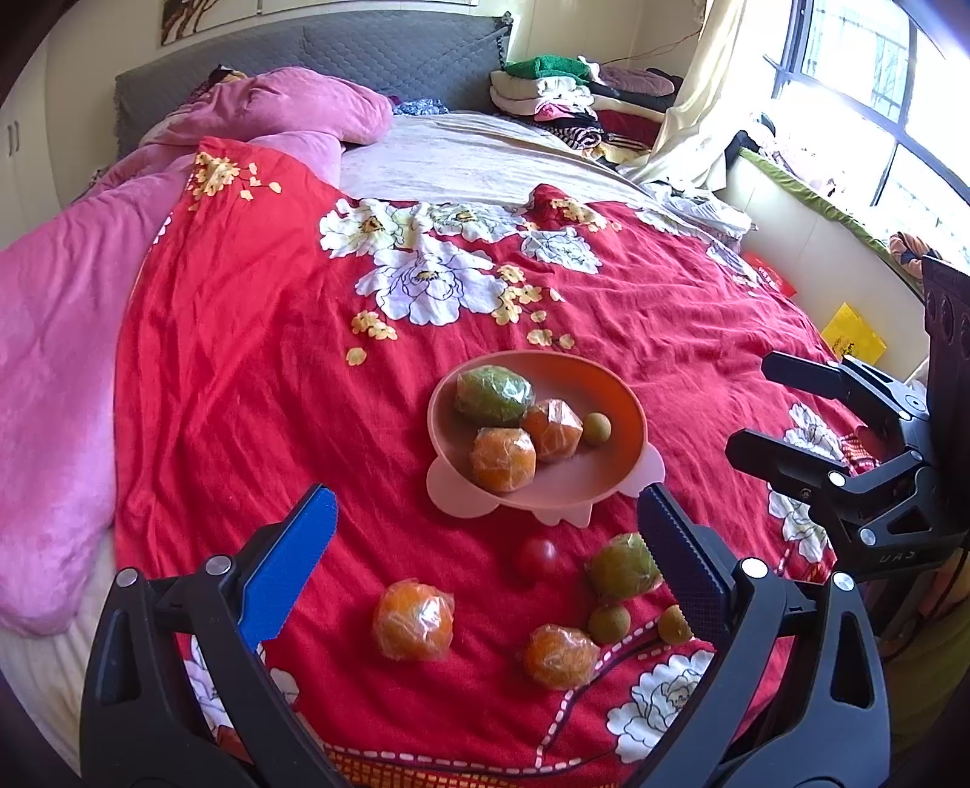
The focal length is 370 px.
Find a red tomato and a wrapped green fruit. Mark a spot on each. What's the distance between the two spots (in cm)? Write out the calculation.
Red tomato: at (537, 558), depth ≈ 19.7 cm
Wrapped green fruit: at (495, 394), depth ≈ 24.9 cm
Difference in the image plane ≈ 9.6 cm
Depth difference = 24.9 - 19.7 = 5.2 cm
Distance = √(difference in the image plane² + depth difference²) = √(9.6² + 5.2²) = 10.9 cm
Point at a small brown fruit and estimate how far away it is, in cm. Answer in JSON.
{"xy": [596, 429], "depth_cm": 26.3}
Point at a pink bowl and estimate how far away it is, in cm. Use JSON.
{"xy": [619, 400], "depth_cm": 28.0}
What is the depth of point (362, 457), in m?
0.232
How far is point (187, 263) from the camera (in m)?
0.223
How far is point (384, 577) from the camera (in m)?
0.187
